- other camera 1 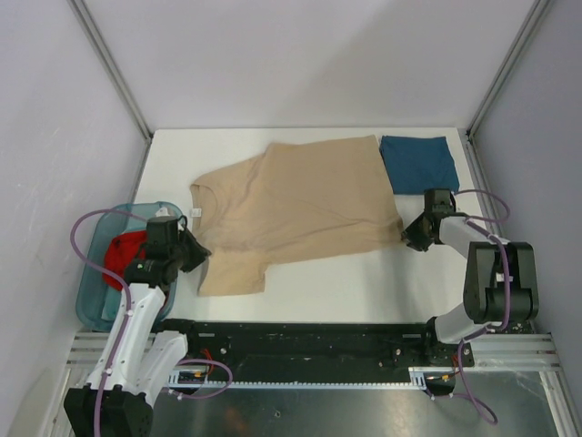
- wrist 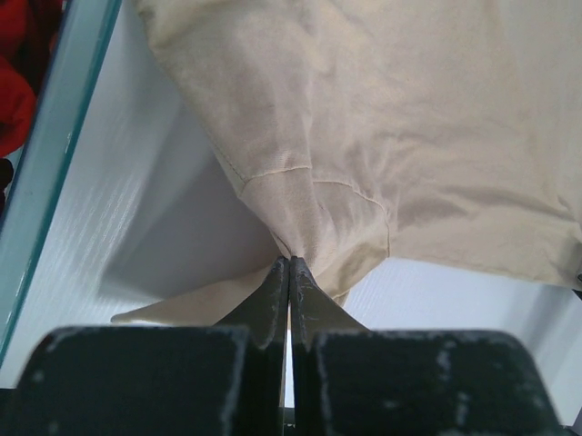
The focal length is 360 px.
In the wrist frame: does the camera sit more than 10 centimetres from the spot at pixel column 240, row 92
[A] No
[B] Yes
[B]

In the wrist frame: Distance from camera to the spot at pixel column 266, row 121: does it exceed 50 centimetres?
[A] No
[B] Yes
[A]

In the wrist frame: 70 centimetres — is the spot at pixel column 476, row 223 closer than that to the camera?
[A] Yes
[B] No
[A]

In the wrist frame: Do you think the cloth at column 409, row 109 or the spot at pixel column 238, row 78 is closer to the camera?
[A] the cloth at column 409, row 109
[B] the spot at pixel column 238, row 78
[B]

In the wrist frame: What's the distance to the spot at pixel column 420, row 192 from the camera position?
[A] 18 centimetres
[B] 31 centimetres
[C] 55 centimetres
[B]

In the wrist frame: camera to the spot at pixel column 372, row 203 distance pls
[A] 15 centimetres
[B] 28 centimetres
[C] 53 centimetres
[B]

